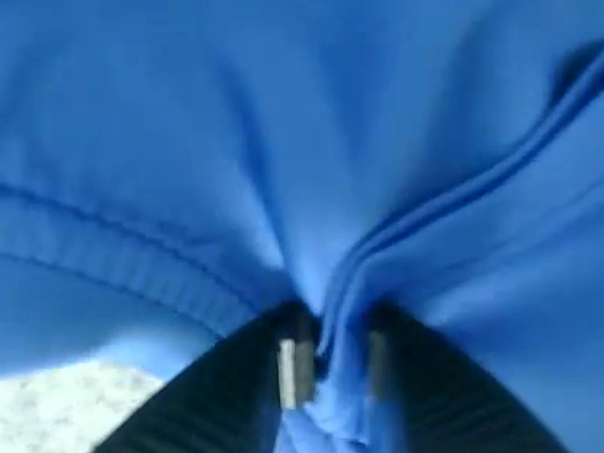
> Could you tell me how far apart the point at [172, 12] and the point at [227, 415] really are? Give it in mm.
roughly 61 millimeters
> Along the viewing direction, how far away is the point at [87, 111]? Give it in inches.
roughly 4.2 inches
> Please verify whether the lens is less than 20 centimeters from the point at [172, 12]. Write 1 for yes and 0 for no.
1
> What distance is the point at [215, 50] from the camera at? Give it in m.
roughly 0.103 meters
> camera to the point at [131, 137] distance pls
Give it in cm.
roughly 10.9 centimeters
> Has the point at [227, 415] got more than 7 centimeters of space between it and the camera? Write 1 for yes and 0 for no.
1
